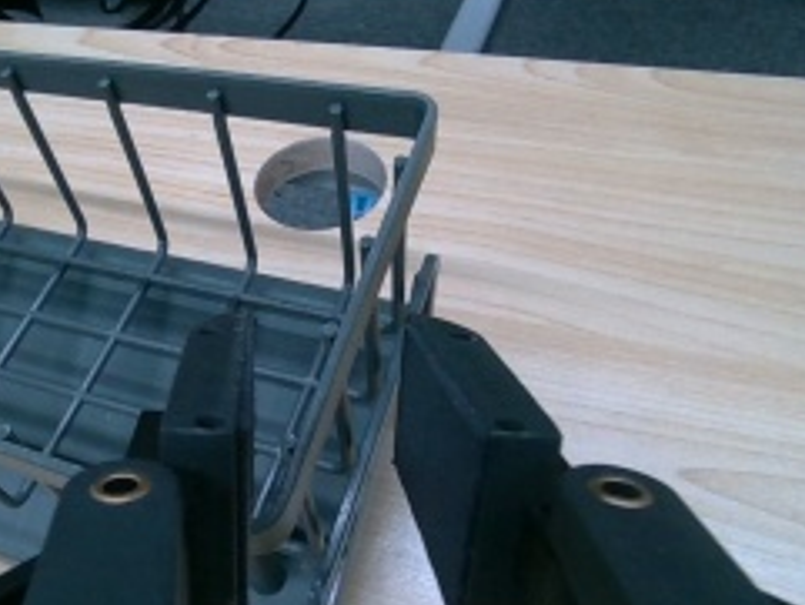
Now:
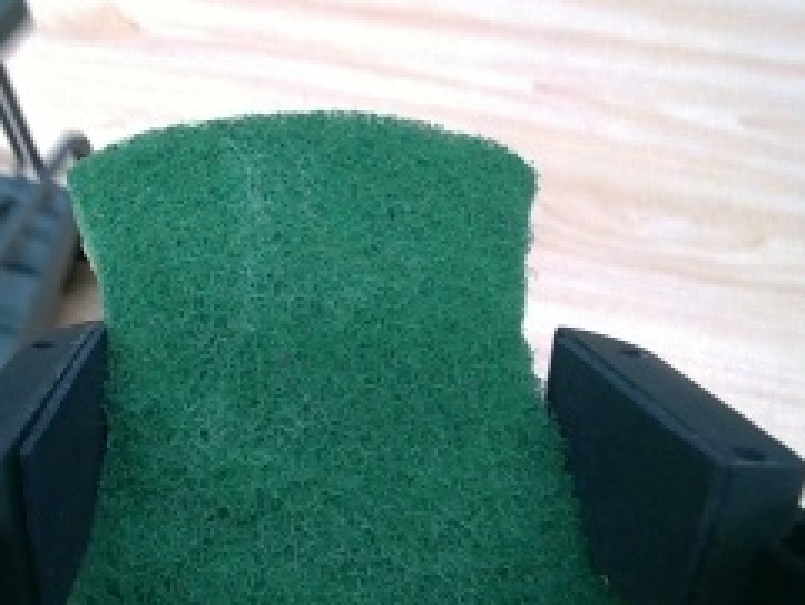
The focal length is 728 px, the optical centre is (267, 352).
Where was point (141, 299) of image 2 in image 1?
moved
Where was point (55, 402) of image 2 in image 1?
on the gripper
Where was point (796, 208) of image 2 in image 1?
out of view
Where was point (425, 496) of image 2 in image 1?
out of view
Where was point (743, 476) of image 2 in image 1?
on the gripper
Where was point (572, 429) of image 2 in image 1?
on the gripper
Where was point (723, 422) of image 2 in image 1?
on the gripper
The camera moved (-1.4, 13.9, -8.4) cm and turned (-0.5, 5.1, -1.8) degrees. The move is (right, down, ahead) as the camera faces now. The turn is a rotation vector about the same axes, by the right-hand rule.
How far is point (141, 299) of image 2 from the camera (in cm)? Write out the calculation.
Match in image 1: it moved, so can't triangulate
Depth by eye ≈ 9.0 cm
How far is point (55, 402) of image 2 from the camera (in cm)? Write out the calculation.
Match in image 1: it moves with the camera, so can't triangulate
Depth by eye ≈ 7.8 cm
